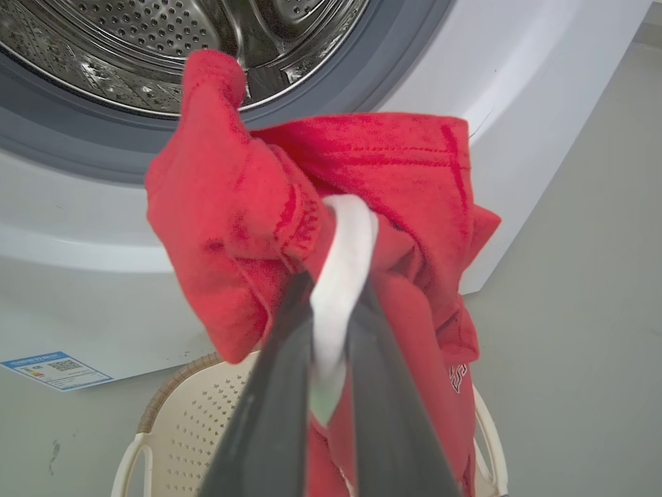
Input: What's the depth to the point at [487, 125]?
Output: Around 254 millimeters
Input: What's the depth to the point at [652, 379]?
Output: Around 451 millimeters
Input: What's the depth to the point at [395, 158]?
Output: Around 124 millimeters
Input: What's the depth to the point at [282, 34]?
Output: Around 540 millimeters
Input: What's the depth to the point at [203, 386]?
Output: Around 366 millimeters
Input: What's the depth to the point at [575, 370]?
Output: Around 469 millimeters
